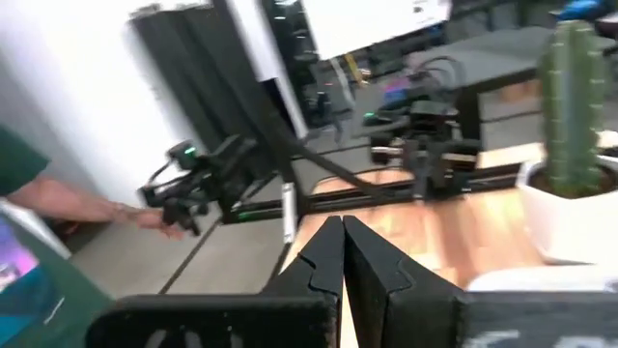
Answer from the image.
- How much distance separates the camera from the spot at pixel x=458, y=58? Reply in plain English.
- Close to 124 cm.
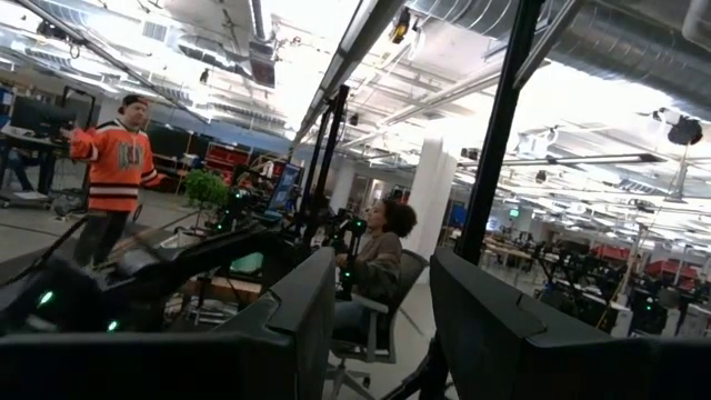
- How much distance separates the camera from the spot at pixel x=618, y=178? Reply in plain English.
- Close to 505 cm.
